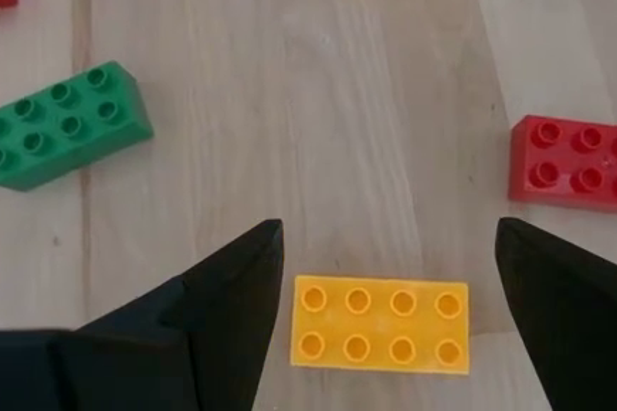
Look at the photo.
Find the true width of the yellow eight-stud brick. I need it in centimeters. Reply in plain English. It measures about 3.1 centimetres.
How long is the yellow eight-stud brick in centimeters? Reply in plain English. Somewhere around 6.3 centimetres.
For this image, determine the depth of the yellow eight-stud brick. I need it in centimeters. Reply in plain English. Maybe 16.2 centimetres.
